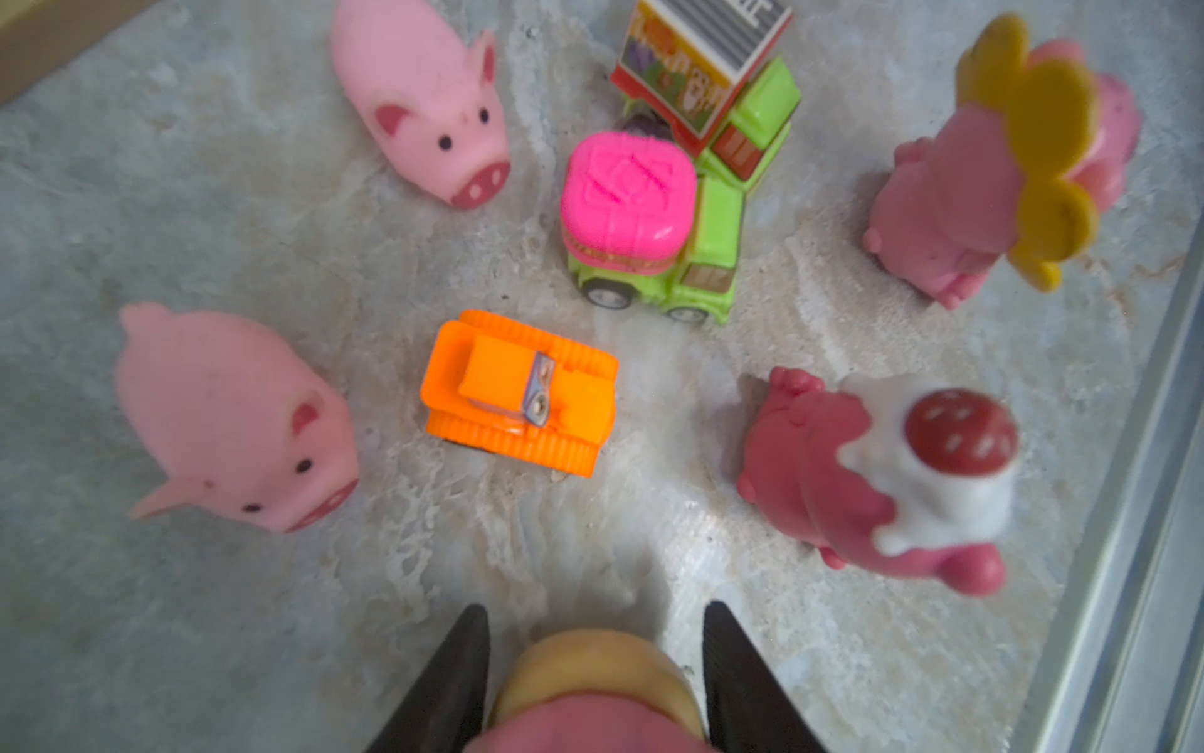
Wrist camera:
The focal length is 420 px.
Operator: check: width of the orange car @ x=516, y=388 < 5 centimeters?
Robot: Yes.
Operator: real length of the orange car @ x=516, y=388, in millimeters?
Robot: It comes to about 41 millimeters.
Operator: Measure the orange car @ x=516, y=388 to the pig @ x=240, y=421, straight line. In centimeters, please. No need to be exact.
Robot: My estimate is 5 centimeters.
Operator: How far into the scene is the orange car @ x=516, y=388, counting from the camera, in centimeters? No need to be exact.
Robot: It's about 8 centimeters away.
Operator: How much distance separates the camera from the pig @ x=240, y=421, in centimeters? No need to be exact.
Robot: Maybe 8 centimeters.
